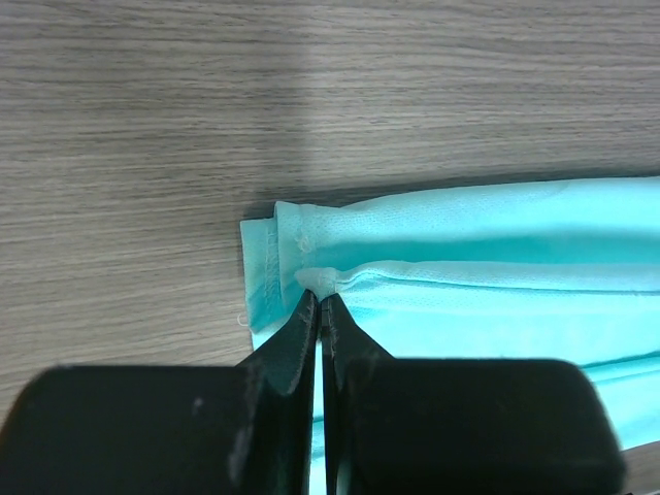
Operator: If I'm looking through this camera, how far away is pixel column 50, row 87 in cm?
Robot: 12.2
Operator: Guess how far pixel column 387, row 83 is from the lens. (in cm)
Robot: 14.8
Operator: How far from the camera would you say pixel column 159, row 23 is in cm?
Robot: 12.1
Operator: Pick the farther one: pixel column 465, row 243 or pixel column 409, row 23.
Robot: pixel column 465, row 243
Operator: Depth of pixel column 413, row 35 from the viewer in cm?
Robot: 14.2
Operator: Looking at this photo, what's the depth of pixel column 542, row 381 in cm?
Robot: 3.3
